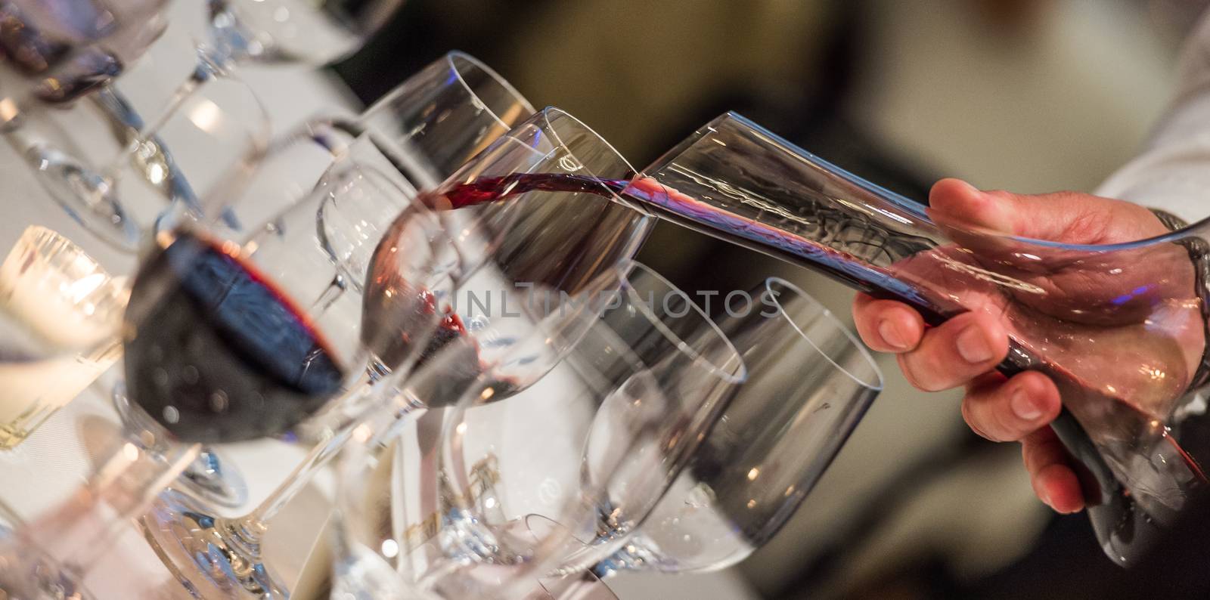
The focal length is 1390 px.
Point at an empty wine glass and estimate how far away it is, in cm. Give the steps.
Location: (759, 437)
Edge pixels: (677, 570), (834, 318)
Size in the image = √((834 − 677)² + (570 − 318)²) = 297 px
Actual size ≈ 10.5 cm
Distance = focal length × actual size ÷ size in the image = 1390 × 10.5 ÷ 297 = 49.1 cm
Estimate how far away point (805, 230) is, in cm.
47.7
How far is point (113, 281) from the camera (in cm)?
44.2
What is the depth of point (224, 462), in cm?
43.1
